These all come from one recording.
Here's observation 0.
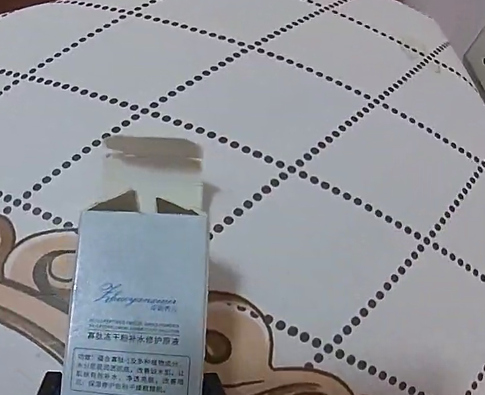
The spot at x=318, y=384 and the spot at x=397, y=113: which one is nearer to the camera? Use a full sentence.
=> Looking at the spot at x=318, y=384 and the spot at x=397, y=113, what sits nearer the lens is the spot at x=318, y=384.
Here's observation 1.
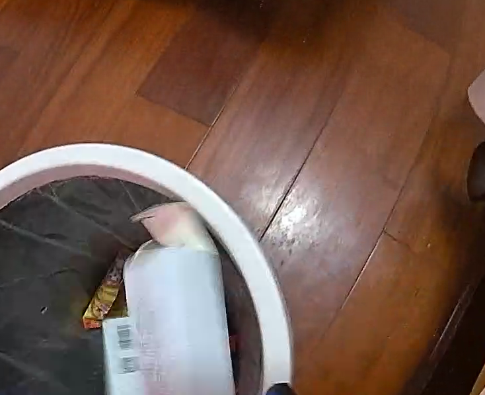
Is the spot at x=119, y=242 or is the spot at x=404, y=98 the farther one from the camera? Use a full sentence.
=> Given the spot at x=119, y=242 and the spot at x=404, y=98, the farther one from the lens is the spot at x=404, y=98.
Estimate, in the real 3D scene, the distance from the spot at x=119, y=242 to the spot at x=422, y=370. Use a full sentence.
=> The spot at x=422, y=370 lies at a distance from the spot at x=119, y=242 of about 14.3in.
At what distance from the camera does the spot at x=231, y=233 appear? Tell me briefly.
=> The spot at x=231, y=233 lies at roughly 7.4in from the camera.
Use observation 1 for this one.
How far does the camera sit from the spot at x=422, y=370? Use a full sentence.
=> Along the camera's viewing axis, the spot at x=422, y=370 is 16.2in out.
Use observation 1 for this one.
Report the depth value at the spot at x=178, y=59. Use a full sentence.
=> The distance between the lens and the spot at x=178, y=59 is 20.9in.
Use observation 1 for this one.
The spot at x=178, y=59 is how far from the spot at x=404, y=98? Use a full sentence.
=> Measured point to point, the spot at x=404, y=98 and the spot at x=178, y=59 are 11.8in apart.
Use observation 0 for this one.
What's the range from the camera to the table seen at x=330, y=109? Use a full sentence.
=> The distance from the camera to the table seen at x=330, y=109 is 6.7in.
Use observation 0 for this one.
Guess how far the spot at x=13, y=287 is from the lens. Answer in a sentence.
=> The camera's distance to the spot at x=13, y=287 comes out to 4.7in.
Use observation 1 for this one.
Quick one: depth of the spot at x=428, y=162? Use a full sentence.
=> From the look of it, the spot at x=428, y=162 is 18.6in from the camera.
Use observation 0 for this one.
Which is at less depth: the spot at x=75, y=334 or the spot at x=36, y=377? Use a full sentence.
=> Of the spot at x=75, y=334 and the spot at x=36, y=377, nearest the camera position is the spot at x=75, y=334.
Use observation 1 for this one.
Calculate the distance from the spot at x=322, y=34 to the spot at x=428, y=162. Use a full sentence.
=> The estimated distance from the spot at x=428, y=162 to the spot at x=322, y=34 is 8.4in.
